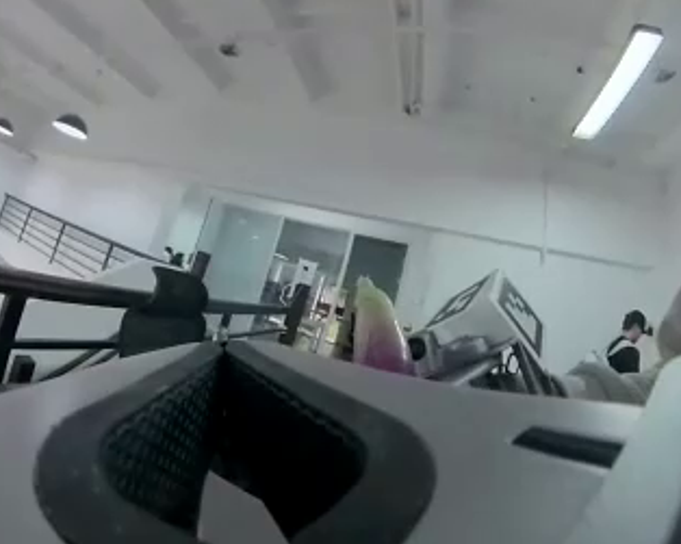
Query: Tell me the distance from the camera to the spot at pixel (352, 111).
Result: 3.75 m.
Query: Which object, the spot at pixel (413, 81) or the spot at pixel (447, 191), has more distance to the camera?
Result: The spot at pixel (447, 191).
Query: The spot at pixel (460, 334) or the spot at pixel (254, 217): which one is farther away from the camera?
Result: The spot at pixel (254, 217).
